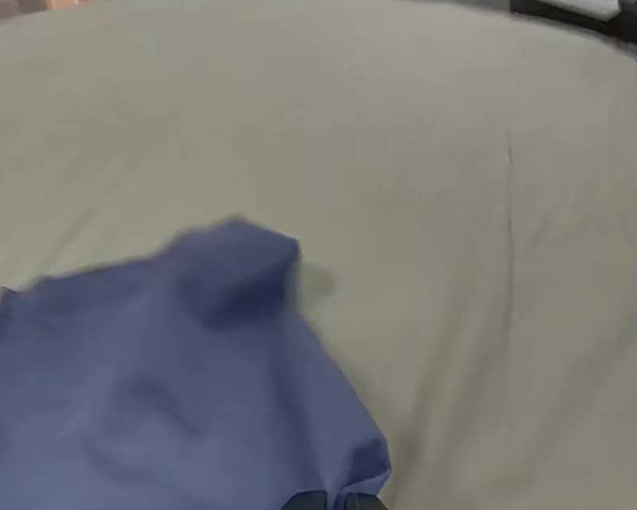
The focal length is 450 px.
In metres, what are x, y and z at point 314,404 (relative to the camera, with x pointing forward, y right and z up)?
(0.145, -0.002, -0.050)

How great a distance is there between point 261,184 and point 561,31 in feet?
2.024

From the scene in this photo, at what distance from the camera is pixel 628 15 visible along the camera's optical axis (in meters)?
1.583

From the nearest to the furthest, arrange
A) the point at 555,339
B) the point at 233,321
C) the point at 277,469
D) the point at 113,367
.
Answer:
the point at 277,469
the point at 113,367
the point at 233,321
the point at 555,339

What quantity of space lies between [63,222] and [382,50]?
0.357 metres

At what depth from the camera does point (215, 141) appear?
314mm

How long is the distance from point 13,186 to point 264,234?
0.221 m

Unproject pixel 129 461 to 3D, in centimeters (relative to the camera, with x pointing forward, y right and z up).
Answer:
(13.0, -6.4, -6.7)

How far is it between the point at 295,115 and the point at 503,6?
280.0cm

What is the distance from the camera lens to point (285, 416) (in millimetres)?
144

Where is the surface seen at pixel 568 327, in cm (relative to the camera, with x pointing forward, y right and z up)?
(20.0, 12.6, -3.3)

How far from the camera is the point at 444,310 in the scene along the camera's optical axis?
208 mm

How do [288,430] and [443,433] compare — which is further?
[443,433]

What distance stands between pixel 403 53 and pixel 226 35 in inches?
8.18

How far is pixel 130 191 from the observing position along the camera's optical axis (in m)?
0.275

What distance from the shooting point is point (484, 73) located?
0.419 meters

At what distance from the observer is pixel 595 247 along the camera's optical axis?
241 mm

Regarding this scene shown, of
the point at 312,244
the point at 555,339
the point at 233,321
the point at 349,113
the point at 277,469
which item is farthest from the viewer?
the point at 349,113

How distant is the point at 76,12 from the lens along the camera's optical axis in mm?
680

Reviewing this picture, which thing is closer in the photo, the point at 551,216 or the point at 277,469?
the point at 277,469

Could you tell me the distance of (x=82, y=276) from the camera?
20.7cm

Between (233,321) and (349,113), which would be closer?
(233,321)

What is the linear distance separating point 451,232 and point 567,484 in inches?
5.77
